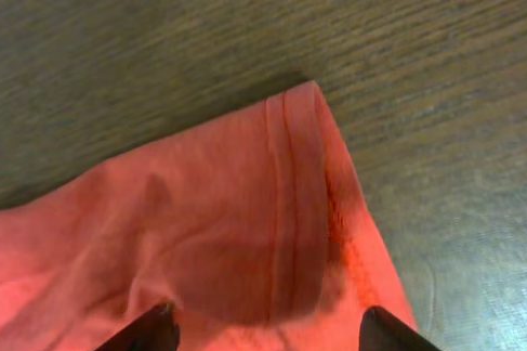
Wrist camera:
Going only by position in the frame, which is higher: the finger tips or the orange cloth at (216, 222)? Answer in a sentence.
The orange cloth at (216, 222) is higher in the frame.

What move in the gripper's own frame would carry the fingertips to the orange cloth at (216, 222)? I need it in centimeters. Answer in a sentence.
I can touch the orange cloth at (216, 222) with my fingertips by moving 1.6 cm left, 1.6 cm up and 2.6 cm forward.

